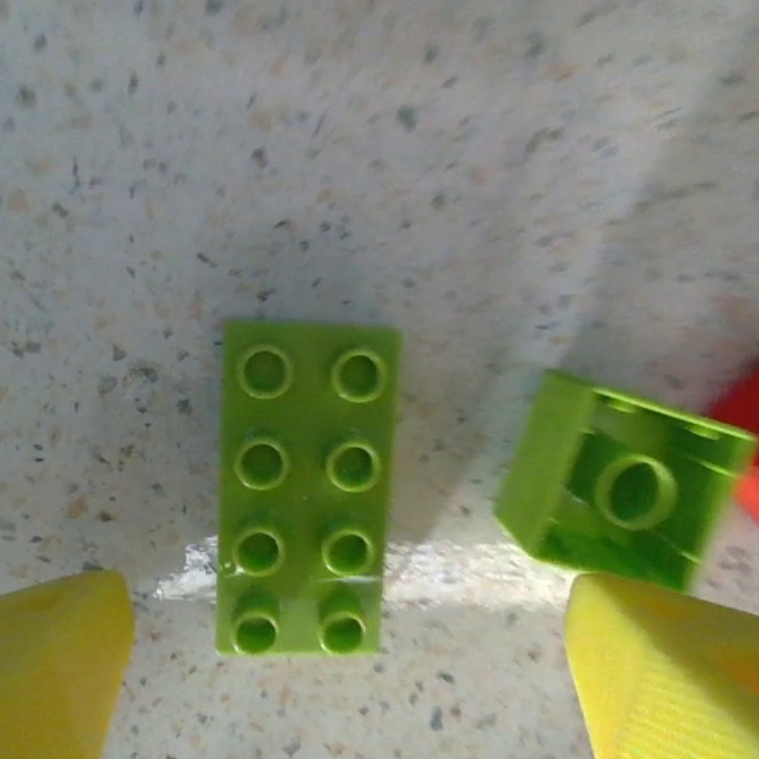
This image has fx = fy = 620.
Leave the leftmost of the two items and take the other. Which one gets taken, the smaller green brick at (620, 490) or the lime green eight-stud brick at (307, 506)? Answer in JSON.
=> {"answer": "the smaller green brick"}
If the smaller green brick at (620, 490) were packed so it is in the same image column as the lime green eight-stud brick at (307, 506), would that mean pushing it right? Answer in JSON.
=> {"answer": "no"}
